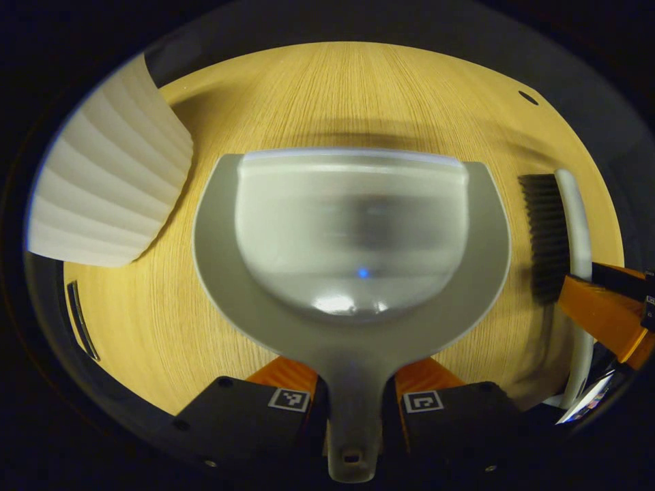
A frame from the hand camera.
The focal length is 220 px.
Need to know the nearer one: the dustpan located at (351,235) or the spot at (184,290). the dustpan located at (351,235)
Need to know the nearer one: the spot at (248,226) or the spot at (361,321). the spot at (361,321)
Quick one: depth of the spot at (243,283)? 13.3 centimetres
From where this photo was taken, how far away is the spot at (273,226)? 15.0 centimetres
